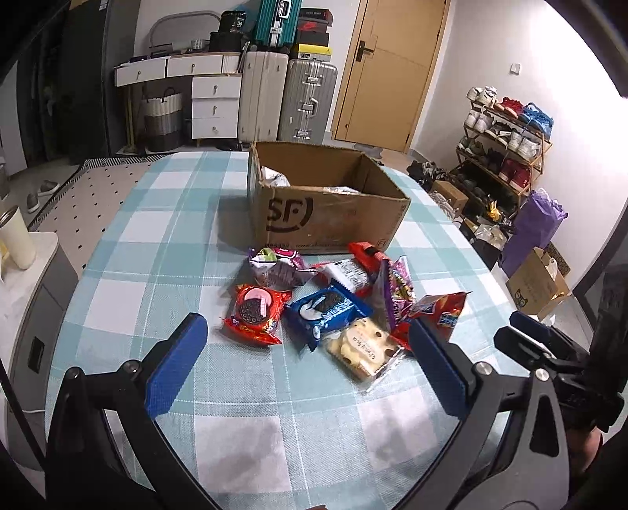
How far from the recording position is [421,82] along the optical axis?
239.7 cm

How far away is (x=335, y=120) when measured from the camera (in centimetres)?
260.0

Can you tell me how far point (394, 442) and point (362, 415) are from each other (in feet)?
0.180

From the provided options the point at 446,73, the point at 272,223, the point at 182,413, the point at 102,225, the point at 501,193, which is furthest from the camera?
the point at 446,73

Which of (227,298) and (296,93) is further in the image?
(296,93)

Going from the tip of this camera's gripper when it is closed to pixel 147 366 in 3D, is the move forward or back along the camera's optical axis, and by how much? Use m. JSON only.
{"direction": "back", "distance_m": 0.070}

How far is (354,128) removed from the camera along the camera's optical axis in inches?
107.29

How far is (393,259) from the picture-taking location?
0.426 metres

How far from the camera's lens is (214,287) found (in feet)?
1.048

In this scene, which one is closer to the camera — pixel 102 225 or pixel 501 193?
pixel 102 225

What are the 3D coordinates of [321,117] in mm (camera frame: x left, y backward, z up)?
(-115, -1863, 1106)

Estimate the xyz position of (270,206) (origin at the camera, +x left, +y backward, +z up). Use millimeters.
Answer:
(50, -318, 53)

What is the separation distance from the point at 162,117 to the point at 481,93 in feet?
9.118

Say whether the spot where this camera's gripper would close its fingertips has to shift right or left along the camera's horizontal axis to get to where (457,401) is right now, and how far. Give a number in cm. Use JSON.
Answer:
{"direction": "right", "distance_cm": 5.0}

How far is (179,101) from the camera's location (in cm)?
156.2

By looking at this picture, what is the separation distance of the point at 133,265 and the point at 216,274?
5.64 inches

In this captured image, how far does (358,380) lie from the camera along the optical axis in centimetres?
25.4

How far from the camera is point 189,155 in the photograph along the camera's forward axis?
0.612 metres

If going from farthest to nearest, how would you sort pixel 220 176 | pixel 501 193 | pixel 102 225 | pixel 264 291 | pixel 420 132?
pixel 420 132
pixel 501 193
pixel 102 225
pixel 220 176
pixel 264 291

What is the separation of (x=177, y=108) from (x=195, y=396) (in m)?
2.161

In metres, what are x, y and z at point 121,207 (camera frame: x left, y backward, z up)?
(0.396, -0.398, 0.082)

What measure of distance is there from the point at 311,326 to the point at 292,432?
123 mm

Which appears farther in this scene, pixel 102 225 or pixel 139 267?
pixel 102 225

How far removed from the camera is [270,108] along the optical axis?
5.604 ft

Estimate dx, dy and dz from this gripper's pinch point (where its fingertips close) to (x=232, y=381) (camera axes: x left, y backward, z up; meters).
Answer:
(0.081, -0.095, -0.112)

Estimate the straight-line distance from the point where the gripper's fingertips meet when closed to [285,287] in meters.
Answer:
0.197

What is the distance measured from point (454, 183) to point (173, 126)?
8.598 feet
